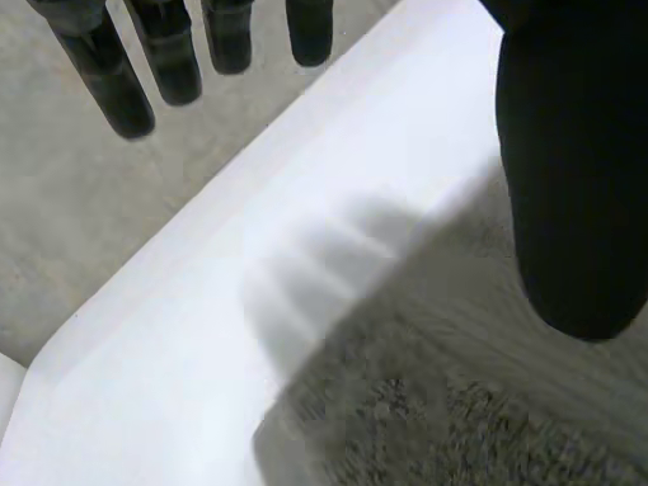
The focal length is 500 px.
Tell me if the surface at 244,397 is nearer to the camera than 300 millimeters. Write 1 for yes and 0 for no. 1
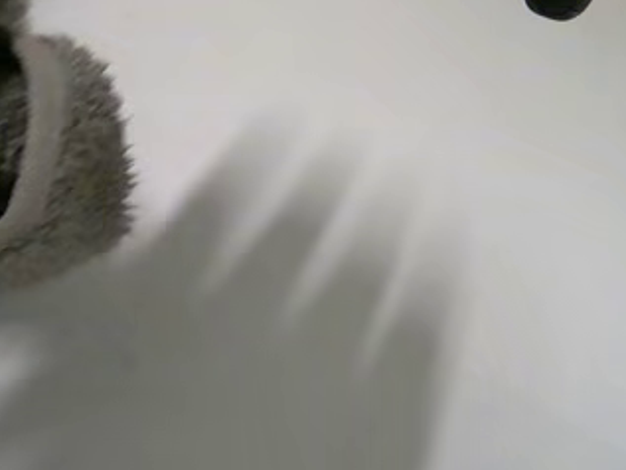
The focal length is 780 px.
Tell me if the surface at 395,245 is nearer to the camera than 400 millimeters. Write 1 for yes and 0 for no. 1
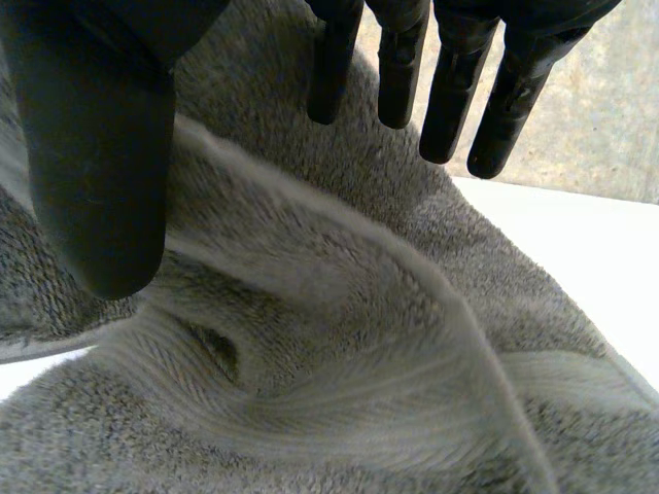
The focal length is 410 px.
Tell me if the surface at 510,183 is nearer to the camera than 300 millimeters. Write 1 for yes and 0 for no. 0
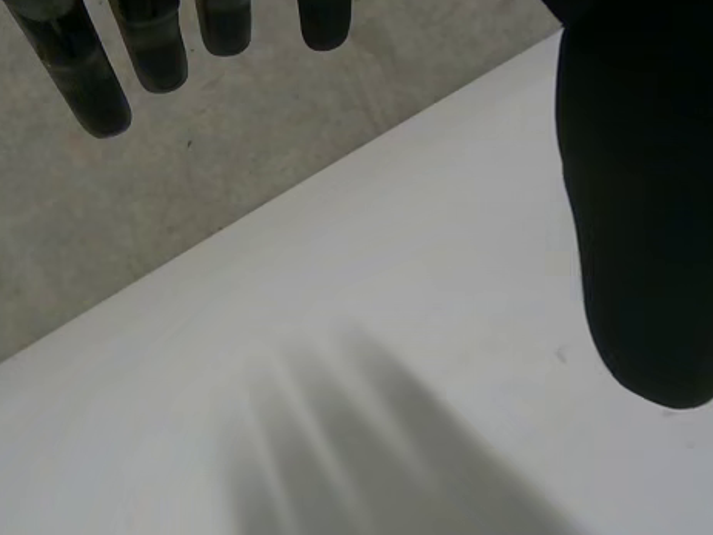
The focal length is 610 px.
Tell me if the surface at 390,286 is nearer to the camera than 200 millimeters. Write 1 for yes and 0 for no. 0
